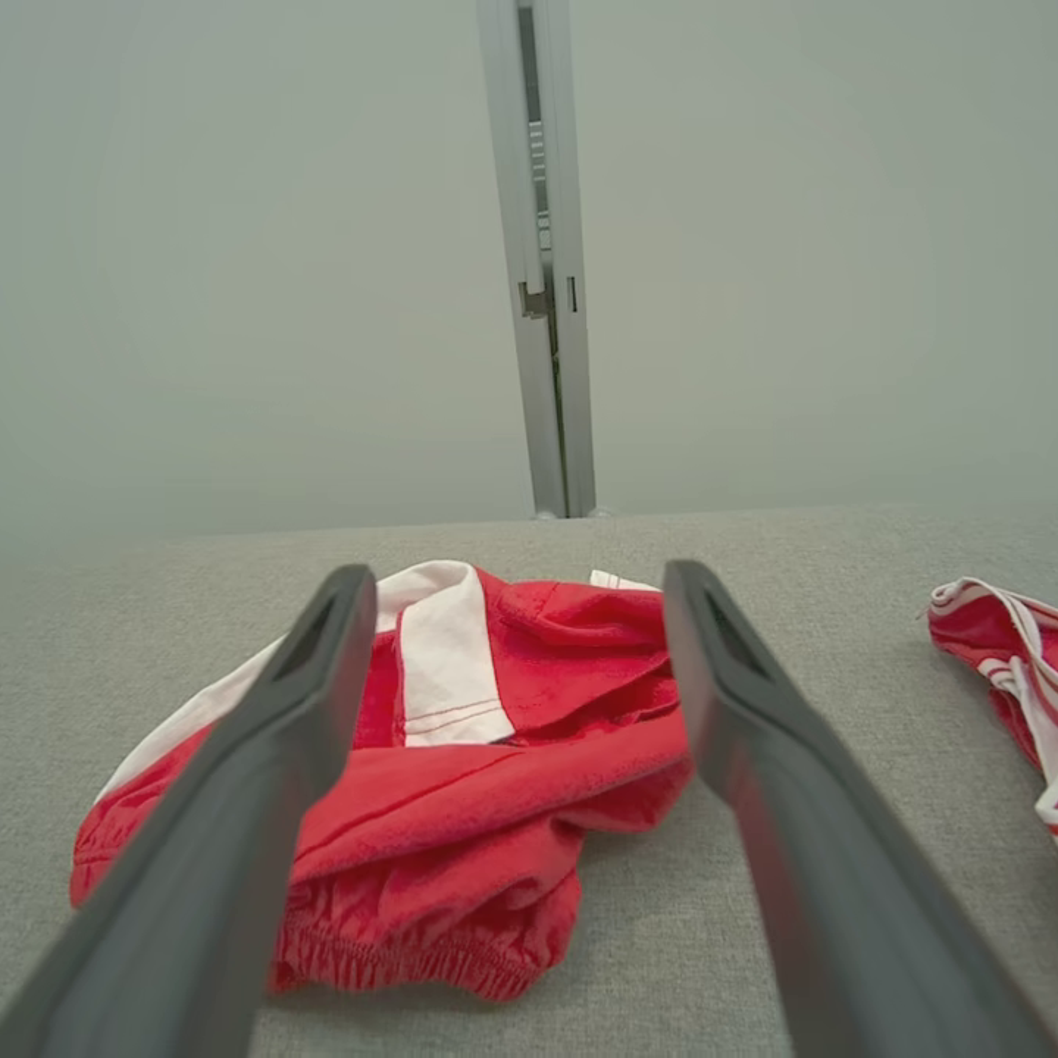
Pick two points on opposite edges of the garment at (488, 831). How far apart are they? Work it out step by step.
Physical size ≈ 14.5 cm
Edges: (456, 985), (541, 582)
Size in the image = sqrt((541 - 456)^2 + (985 - 582)^2) = 412 px
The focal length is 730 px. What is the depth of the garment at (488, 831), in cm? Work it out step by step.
Depth = focal length * physical size / size in the image = 730 * 14.5 / 412 = 25.7 cm
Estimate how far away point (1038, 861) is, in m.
0.24
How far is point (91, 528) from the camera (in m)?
0.94
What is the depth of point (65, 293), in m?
0.81
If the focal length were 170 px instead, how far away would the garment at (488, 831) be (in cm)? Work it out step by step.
Depth = focal length * physical size / size in the image = 170 * 14.5 / 412 = 6.0 cm
